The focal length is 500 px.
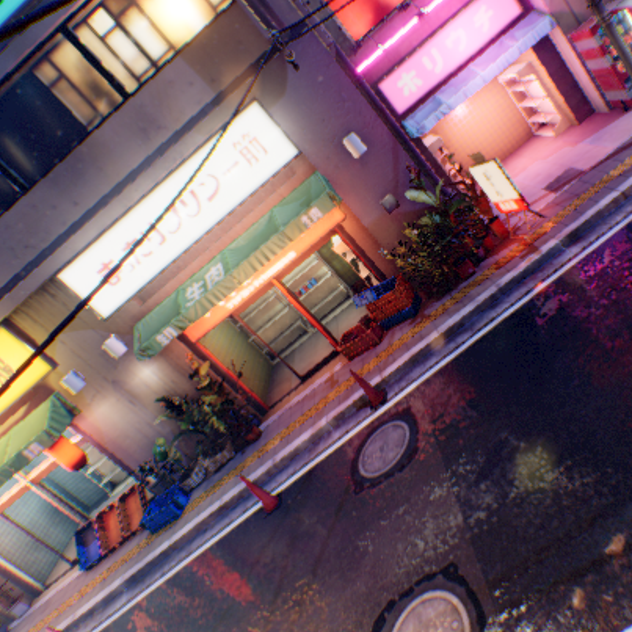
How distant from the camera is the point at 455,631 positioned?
17.0 feet

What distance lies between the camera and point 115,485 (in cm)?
1669

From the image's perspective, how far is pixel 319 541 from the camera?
7.83 m

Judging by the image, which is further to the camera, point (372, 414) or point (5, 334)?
point (5, 334)

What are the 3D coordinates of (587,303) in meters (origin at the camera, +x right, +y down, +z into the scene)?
(4.07, -0.19, 7.07)

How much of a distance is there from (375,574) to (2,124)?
34.5 feet

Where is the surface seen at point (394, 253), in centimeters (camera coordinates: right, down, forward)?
(171, -138, 1056)

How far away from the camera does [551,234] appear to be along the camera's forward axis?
348 inches

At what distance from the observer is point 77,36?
9287mm

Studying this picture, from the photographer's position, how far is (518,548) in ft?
17.2

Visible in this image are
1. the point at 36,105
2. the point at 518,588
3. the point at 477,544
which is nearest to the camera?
the point at 518,588

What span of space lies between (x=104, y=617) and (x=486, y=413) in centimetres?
900

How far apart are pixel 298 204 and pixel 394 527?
19.8 ft

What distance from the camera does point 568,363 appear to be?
6522 millimetres

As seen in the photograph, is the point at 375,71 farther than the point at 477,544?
Yes

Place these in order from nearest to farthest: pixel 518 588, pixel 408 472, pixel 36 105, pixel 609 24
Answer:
pixel 518 588 < pixel 408 472 < pixel 609 24 < pixel 36 105

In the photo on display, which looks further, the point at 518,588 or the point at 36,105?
the point at 36,105

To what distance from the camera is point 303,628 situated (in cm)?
682

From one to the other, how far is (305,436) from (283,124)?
6088mm

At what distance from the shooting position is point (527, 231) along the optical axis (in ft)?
31.4

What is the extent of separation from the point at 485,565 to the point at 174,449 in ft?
25.4

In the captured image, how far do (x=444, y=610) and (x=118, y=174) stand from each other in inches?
356

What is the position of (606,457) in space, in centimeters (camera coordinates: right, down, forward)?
(311, 150, 516)
